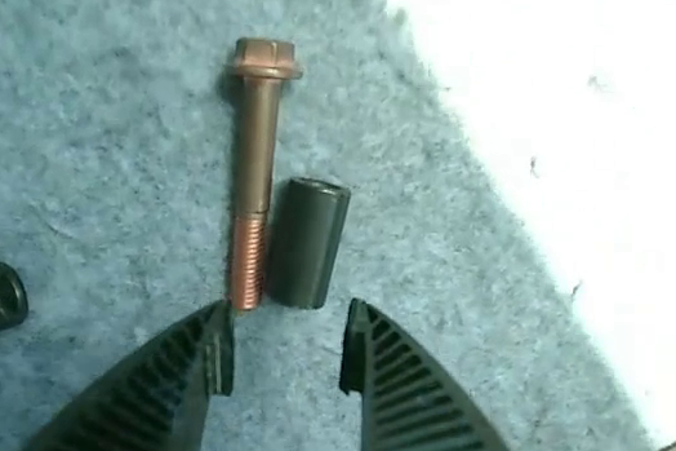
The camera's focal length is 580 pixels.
The physical width of the black sleeve @ (308,239) comes out to 19 millimetres.
In the real world, the longest dimension of the black sleeve @ (308,239) is about 36 millimetres.
The z-distance from the camera to the copper bolt @ (253,172) is 159 millimetres.
